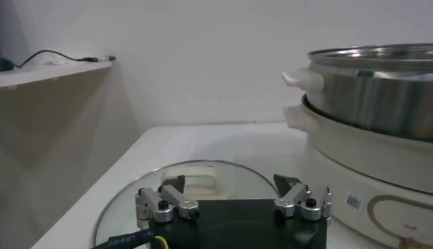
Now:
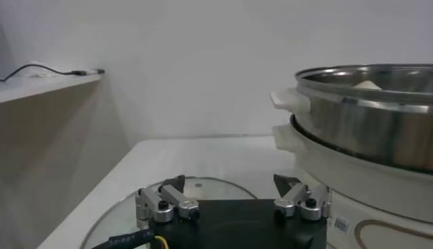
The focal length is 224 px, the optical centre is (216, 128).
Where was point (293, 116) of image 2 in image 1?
[305, 96]
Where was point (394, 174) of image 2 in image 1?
[410, 147]
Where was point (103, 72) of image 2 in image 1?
[114, 59]
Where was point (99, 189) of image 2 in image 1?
[111, 171]
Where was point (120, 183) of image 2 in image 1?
[131, 166]
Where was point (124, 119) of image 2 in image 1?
[135, 106]
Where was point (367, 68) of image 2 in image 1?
[382, 49]
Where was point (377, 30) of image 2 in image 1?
[394, 12]
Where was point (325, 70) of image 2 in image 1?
[338, 52]
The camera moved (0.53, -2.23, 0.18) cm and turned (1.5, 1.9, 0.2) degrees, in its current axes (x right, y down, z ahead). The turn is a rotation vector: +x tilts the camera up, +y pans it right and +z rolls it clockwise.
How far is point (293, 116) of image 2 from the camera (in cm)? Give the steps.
Same point in image 1: (305, 96)
Lens distortion: small
Without the rotation = (305, 96) rotated by (-1.5, -1.9, -0.2) degrees = (296, 102)
Parallax in y = 102 - 116 = -14 px
Pixels from centre = 102 - 128 = -26 px
Depth = (focal length * move down - pixels from centre * move ahead) / parallax = (224 * (-2.23) - (-26) * 0.18) / (-14) = (-499.52 - (-4.68)) / (-14) = -494.84 / (-14) = 35.3 cm
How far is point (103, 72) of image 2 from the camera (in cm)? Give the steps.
Same point in image 1: (114, 59)
Lens distortion: small
Without the rotation = (114, 59) rotated by (-1.5, -1.9, -0.2) degrees = (105, 65)
Parallax in y = 65 - 72 = -7 px, too small to triangulate
Depth by eye: about 65.5 cm
